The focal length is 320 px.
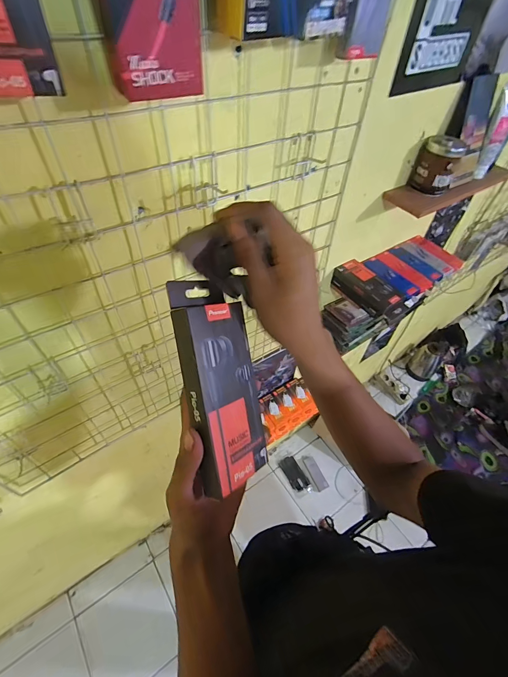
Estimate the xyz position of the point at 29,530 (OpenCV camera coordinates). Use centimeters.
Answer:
(-74.6, 63.9, 105.7)

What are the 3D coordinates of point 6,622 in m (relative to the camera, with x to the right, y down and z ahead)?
(-0.839, 0.963, 1.079)

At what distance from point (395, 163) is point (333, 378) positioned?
550 mm

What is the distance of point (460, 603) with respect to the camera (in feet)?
0.990

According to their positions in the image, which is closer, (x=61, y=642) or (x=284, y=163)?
(x=284, y=163)

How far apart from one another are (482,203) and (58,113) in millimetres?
1229

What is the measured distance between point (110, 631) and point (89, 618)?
87 millimetres

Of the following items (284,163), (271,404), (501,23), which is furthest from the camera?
(271,404)

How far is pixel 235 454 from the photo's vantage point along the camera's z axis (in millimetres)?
276

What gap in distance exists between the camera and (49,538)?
109.8 centimetres

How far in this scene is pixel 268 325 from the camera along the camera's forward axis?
297 mm

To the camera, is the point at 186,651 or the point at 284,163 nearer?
the point at 186,651

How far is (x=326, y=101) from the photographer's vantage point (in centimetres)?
45.6

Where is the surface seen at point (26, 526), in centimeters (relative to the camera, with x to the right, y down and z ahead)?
(-75.1, 62.1, 105.0)

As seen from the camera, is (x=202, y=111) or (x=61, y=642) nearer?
(x=202, y=111)

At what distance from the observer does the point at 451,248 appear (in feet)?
4.047

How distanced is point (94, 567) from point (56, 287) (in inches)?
50.68

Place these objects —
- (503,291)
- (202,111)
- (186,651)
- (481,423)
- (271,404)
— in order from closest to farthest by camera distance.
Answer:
(186,651), (202,111), (271,404), (481,423), (503,291)

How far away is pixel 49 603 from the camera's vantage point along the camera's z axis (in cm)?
115.0

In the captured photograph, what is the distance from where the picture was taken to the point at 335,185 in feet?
1.940

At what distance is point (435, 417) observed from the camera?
5.675 feet

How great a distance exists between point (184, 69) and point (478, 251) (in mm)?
1408

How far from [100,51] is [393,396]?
182.7cm
